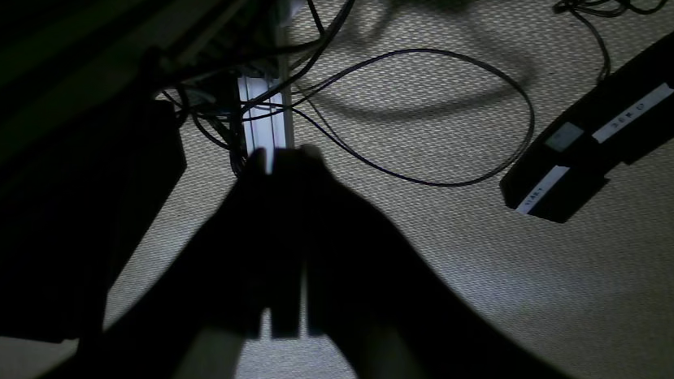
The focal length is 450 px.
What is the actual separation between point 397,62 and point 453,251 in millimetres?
345

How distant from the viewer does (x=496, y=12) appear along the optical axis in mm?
553

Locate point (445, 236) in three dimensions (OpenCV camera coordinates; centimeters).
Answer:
(17.6, 7.8, 75.8)

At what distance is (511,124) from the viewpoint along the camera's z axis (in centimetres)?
63.8

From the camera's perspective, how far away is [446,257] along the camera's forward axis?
78.4 centimetres

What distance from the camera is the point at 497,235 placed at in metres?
0.746

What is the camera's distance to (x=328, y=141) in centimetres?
66.7

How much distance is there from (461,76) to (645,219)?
36.6cm

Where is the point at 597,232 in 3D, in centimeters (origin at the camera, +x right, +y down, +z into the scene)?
(39.7, 6.6, 72.7)

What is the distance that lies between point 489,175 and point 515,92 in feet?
0.434

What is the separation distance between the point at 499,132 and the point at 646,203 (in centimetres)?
24.6

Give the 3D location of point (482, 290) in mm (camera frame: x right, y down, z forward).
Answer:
(256, 181, 823)

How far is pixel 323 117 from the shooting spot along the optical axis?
2.117 feet

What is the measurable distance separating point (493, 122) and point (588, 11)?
16.6 cm

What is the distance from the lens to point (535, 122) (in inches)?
25.00

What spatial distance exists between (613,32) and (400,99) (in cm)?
25.9

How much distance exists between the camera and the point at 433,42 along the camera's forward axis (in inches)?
22.69

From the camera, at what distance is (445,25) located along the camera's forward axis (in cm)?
56.4
